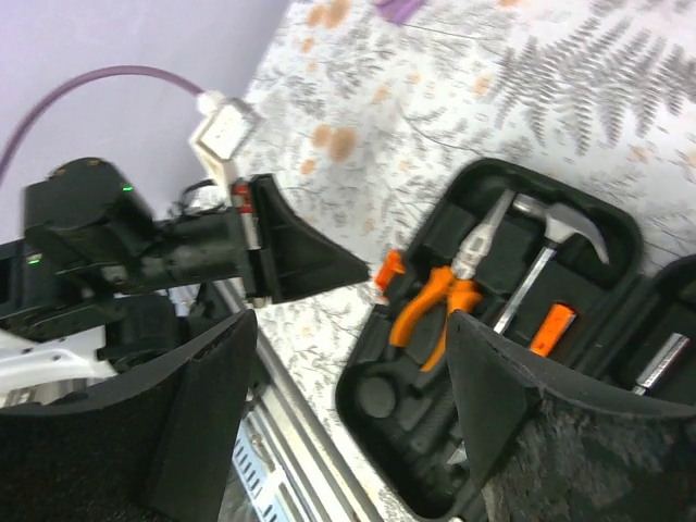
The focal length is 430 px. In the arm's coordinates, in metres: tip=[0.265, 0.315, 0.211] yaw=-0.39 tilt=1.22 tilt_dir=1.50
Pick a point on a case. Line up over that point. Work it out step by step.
Case: at (397, 408)
Going straight down, the gripper lands at: (530, 340)
Offset right in the image ≈ -0.113 m
Offset up in the image ≈ -0.049 m
Image right, in the arm's axes = (cos(yaw), sin(yaw)) = (cos(-0.39), sin(-0.39)) = (0.925, -0.380)
Image up, in the arm's axes = (-sin(yaw), cos(yaw)) = (0.380, 0.925)
Move = offset right × image right + offset up × image up = -0.113 × (0.925, -0.380) + (-0.049) × (0.380, 0.925) = (-0.123, -0.002) m
New position = tip + move = (0.265, 0.315) + (-0.123, -0.002) = (0.142, 0.313) m
Distance to move = √((-0.123)² + (-0.002)²) = 0.123 m
Already lined up (within 0.02 m)? 0.123 ≥ 0.02, so no
